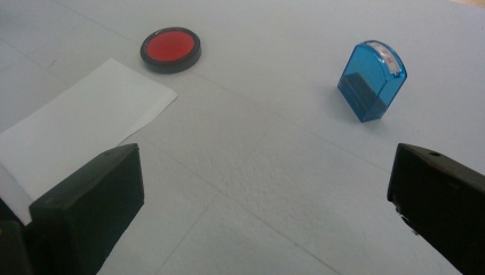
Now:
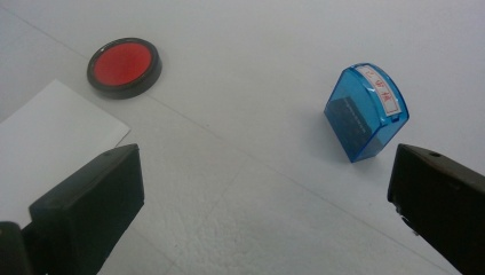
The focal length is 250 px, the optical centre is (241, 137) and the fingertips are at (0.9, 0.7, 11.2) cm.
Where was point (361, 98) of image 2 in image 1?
[369, 68]
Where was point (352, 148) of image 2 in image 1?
[361, 109]
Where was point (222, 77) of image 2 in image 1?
[252, 59]
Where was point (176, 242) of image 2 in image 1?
[222, 176]
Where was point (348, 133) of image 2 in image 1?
[358, 98]
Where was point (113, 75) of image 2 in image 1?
[163, 53]
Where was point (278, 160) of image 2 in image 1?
[302, 120]
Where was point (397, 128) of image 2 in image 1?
[399, 85]
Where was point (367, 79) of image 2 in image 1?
[375, 49]
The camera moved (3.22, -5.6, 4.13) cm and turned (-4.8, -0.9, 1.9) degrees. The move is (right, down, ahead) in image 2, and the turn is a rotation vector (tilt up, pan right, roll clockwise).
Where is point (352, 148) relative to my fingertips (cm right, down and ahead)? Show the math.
Same point in image 1: (361, 109)
Lens distortion: small
With the camera's turn undone = (361, 109) rotated by (4.8, 0.9, -1.9) degrees = (366, 83)
Disparity in y = 83 - 148 = -65 px
Pixels from centre = 83 - 137 = -54 px
Depth = (focal length × move down - pixels from centre × move ahead) / disparity = (250 × (-5.6) - (-54) × 4.13) / (-65) = (-1400 - (-223.02)) / (-65) = -1176.98 / (-65) = 18.1 cm
Right of the camera = (x - centre x) × depth / focal length = (352 - 241) × 18.1 / 250 = 8.0 cm
Down from the camera = (y - centre y) × depth / focal length = (148 - 137) × 18.1 / 250 = 0.8 cm
From the fingertips = (right, down, depth) - fingertips = (8.0, 0.8, 18.1) - (0.9, 0.7, 11.2) = (7.1, 0.1, 6.9) cm
Would closing now pinch that exact spot? no
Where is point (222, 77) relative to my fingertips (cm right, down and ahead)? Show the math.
Same point in image 1: (252, 59)
Lens distortion: small
With the camera's turn undone = (252, 59) rotated by (4.8, 0.9, -1.9) degrees = (253, 35)
Disparity in y = 35 - 77 = -42 px
Pixels from centre = 35 - 137 = -102 px
Depth = (focal length × move down - pixels from centre × move ahead) / disparity = (250 × (-5.6) - (-102) × 4.13) / (-42) = (-1400 - (-421.26)) / (-42) = -978.74 / (-42) = 23.3 cm
Right of the camera = (x - centre x) × depth / focal length = (222 - 241) × 23.3 / 250 = -1.8 cm
Down from the camera = (y - centre y) × depth / focal length = (77 - 137) × 23.3 / 250 = -5.6 cm
From the fingertips = (right, down, depth) - fingertips = (-1.8, -5.6, 23.3) - (0.9, 0.7, 11.2) = (-2.7, -6.3, 12.1) cm
Would closing now pinch that exact spot? no
